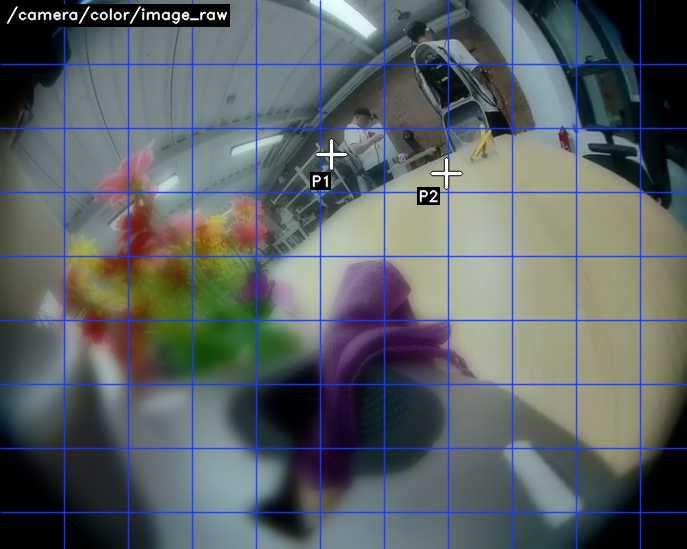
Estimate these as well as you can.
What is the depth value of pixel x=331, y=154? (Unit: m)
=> 3.66 m from the camera.
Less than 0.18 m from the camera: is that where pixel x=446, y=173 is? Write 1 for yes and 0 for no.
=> 0
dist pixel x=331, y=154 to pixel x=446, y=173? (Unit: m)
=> My estimate is 4.29 m.
